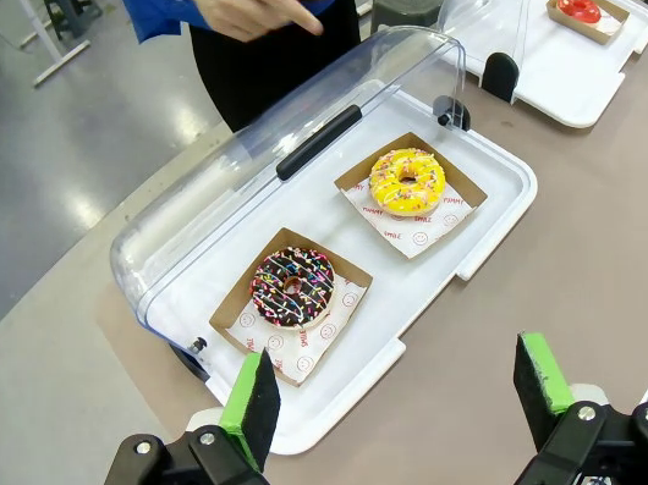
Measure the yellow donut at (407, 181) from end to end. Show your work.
Actual span ≈ 9.1 cm
Edges: (369, 182), (444, 182)
Span in the image = 444 - 369 = 75 px
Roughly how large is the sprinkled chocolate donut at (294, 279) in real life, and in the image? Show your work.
Actual span ≈ 8.7 cm
Edges: (287, 326), (296, 248)
Span in the image = √((296 - 287)² + (326 - 248)²) = 79 px
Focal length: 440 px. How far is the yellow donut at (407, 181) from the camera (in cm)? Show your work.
Depth = focal length · actual span / span in the image = 440 · 9.1 / 75 = 53.4 cm
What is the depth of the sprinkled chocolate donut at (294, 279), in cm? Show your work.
Depth = focal length · actual span / span in the image = 440 · 8.7 / 79 = 48.5 cm
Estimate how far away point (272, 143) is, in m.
0.38
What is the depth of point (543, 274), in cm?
50.0
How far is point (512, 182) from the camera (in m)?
0.55
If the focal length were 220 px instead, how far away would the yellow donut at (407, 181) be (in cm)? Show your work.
Depth = focal length · actual span / span in the image = 220 · 9.1 / 75 = 26.7 cm
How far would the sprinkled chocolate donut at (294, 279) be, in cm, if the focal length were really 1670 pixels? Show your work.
Depth = focal length · actual span / span in the image = 1670 · 8.7 / 79 = 183.9 cm
